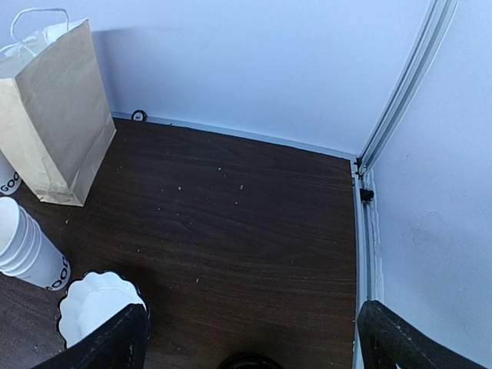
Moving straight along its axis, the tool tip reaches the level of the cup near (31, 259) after 12.3 centimetres.
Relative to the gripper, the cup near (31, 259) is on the left.
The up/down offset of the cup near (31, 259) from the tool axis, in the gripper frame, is 10.4 centimetres down.
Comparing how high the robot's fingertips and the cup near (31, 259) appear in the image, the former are lower.
